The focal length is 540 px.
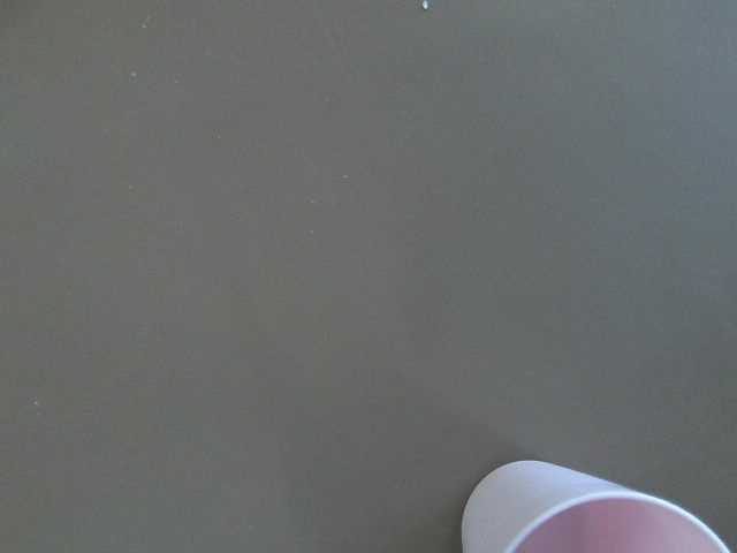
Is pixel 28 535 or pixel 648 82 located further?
pixel 648 82

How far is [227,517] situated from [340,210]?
13.6cm

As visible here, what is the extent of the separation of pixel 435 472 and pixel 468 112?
0.156 metres

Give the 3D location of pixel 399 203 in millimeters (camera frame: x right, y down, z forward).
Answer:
(13, -33, 233)

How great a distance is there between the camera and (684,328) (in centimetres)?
23.2

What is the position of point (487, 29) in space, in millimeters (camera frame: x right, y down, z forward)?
(54, -113, 242)

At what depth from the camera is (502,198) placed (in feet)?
0.770

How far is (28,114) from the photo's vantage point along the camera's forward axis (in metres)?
0.232

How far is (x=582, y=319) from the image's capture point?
0.758 feet

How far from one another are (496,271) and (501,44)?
0.103 m

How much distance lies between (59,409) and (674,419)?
10.18 inches

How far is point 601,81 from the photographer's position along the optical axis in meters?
0.241

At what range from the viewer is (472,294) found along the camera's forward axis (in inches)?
9.08

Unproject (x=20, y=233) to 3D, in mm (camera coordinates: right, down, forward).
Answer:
(-149, -20, 228)

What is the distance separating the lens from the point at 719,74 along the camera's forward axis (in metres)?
0.243

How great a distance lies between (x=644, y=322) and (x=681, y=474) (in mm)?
66

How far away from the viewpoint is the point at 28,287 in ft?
0.740

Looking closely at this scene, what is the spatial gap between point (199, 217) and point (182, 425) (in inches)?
3.46

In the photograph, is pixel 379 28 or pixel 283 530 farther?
pixel 379 28

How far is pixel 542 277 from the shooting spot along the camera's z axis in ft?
0.762
